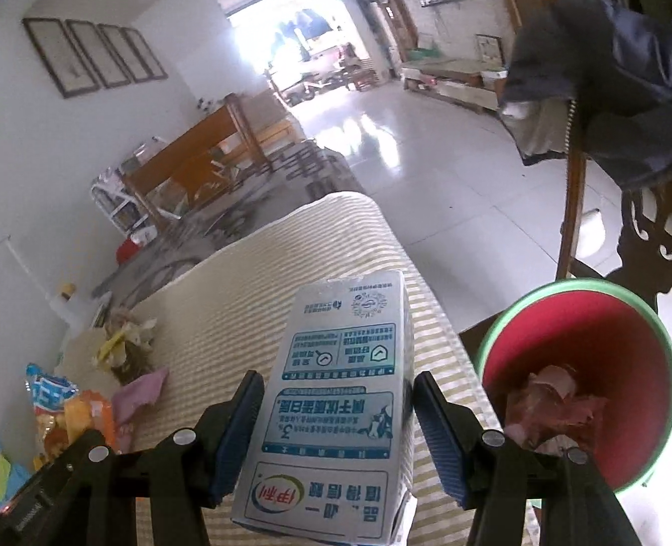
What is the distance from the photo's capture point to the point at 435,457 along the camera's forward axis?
8.0cm

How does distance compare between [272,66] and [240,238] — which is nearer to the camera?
[240,238]

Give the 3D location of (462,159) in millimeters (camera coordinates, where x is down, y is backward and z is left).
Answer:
(-746, -1793, -812)

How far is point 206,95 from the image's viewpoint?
2953mm

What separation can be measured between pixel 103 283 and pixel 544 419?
3.814ft

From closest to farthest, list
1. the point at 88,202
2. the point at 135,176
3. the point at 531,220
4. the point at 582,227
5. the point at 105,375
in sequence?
1. the point at 105,375
2. the point at 582,227
3. the point at 135,176
4. the point at 88,202
5. the point at 531,220

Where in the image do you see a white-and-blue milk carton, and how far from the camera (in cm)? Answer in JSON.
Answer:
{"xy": [337, 415], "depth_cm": 9.0}

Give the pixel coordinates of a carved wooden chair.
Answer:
(663,234)

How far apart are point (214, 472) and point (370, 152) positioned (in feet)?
8.397

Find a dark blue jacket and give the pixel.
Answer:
(638, 89)

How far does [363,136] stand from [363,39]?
2.475 meters

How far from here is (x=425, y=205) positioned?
5.307 feet

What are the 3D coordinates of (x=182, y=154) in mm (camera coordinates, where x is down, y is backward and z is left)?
(-337, -743, 423)

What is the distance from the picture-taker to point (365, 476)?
0.075 meters

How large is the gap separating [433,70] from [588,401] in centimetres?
322.6

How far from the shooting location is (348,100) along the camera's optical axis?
4008 millimetres

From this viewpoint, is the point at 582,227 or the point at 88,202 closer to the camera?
the point at 582,227

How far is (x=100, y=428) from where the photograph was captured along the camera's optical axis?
147 mm

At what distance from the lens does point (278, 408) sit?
0.321 ft

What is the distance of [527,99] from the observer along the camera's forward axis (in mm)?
380
